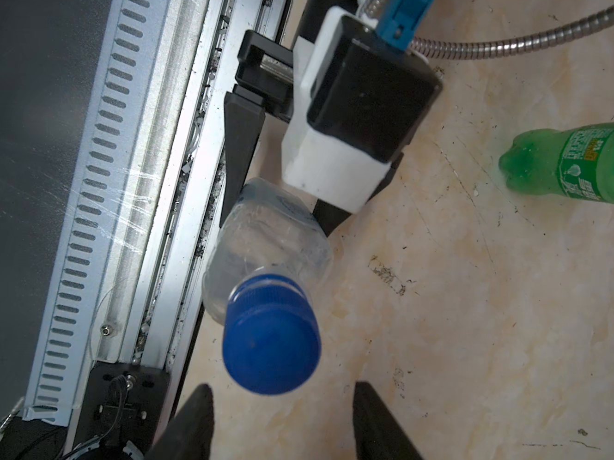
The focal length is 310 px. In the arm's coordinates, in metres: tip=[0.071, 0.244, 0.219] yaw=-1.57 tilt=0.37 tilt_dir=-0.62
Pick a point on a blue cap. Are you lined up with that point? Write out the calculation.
Blue cap: pixel (271, 337)
Going straight down, the gripper lands at: (282, 396)
Offset right in the image ≈ -0.004 m
Offset up in the image ≈ 0.020 m
Image right, in the arm's axes = (cos(yaw), sin(yaw)) = (cos(-1.57), sin(-1.57)) = (0.001, -1.000)
Image up, in the arm's axes = (-sin(yaw), cos(yaw)) = (1.000, 0.001)
Move = offset right × image right + offset up × image up = -0.004 × (0.001, -1.000) + 0.020 × (1.000, 0.001) = (0.020, 0.004) m
Target = tip + move = (0.071, 0.244) + (0.020, 0.004) = (0.091, 0.248) m
Length of the move = √(0.020² + 0.004²) = 0.02040 m
Lined up (within 0.02 m)? 0.02040 ≥ 0.02, so no
